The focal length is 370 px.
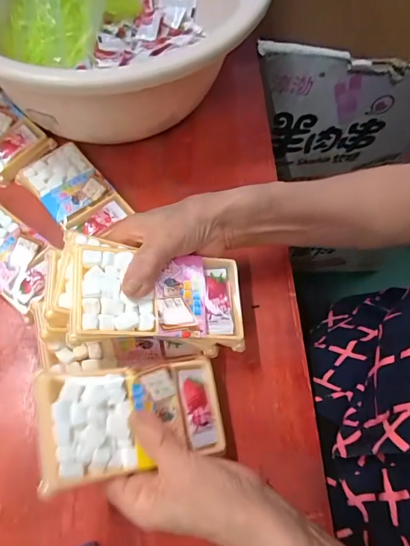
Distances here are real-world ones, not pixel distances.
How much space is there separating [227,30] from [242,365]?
28.3 cm

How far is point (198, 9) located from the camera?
0.519 metres

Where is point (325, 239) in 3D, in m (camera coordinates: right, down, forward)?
(0.101, -0.026, 0.351)

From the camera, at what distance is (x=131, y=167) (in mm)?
429

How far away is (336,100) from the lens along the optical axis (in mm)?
704

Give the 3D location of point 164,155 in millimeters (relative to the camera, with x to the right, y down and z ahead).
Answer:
(-50, -128, 440)

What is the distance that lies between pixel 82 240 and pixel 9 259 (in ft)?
0.363

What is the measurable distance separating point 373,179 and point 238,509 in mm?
286

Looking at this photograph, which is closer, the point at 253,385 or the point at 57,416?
the point at 57,416

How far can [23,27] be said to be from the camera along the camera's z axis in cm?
46.3

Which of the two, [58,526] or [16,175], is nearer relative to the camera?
[58,526]

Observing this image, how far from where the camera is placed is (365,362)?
34.9 cm

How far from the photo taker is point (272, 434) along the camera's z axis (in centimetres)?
30.2

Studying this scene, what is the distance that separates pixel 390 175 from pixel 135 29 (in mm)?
376

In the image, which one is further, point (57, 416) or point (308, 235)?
point (308, 235)

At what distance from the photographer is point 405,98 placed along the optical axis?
2.336 feet

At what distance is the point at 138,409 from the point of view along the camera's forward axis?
9.26 inches

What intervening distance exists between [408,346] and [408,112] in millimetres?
613

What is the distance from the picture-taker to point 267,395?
0.317 m

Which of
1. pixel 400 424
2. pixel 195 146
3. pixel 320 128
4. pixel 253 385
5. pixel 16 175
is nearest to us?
pixel 400 424

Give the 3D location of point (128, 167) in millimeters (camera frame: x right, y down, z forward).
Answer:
(-89, -114, 428)

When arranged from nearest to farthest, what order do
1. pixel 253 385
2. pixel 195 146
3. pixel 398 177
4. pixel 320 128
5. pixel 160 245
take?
pixel 160 245
pixel 253 385
pixel 398 177
pixel 195 146
pixel 320 128

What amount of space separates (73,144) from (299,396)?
0.346 metres
